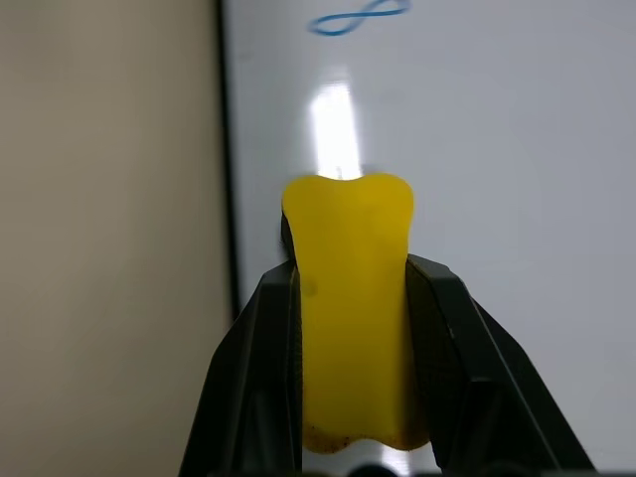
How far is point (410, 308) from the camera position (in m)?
0.09

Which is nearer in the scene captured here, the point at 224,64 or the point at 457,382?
the point at 457,382

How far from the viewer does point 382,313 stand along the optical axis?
89 mm

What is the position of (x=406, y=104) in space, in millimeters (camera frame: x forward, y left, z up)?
(137, -33, 47)

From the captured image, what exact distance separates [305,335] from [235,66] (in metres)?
0.10

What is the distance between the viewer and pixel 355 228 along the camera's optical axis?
98 mm

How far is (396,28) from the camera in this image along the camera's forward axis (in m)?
0.14

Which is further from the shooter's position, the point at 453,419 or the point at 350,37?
the point at 350,37

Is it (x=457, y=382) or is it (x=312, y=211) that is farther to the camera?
(x=312, y=211)

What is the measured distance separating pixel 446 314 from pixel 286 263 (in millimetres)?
41

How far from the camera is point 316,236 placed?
0.316 feet

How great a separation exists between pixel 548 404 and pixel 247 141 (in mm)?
109

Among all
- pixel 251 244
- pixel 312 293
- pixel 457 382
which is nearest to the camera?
pixel 457 382

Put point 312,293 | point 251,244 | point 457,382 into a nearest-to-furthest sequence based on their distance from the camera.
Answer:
point 457,382
point 312,293
point 251,244

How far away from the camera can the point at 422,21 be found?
14.3 cm

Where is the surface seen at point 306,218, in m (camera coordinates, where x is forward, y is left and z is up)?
(0.098, 0.002, 0.005)

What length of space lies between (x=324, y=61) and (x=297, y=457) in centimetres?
12.3

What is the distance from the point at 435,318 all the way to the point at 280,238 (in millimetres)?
64

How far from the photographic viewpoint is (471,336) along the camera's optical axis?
2.59 inches

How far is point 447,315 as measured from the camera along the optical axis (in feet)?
0.23

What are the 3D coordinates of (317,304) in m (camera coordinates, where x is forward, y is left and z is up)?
(0.089, -0.001, -0.015)

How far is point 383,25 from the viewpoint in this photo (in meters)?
0.14
